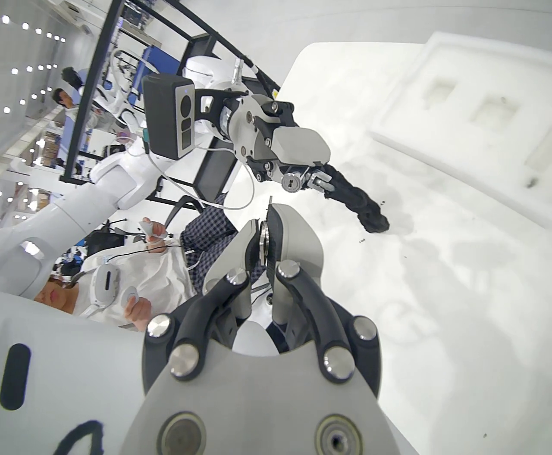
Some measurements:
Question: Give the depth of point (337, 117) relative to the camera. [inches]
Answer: It's about 19.2in away.

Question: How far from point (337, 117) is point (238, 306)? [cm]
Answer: Around 52.2cm, point to point.

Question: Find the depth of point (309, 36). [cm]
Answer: Roughly 143.1cm.

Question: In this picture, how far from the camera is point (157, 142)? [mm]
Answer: Close to 193mm.

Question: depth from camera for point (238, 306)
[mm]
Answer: It's about 85mm away.

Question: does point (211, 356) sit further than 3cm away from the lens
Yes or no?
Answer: Yes.

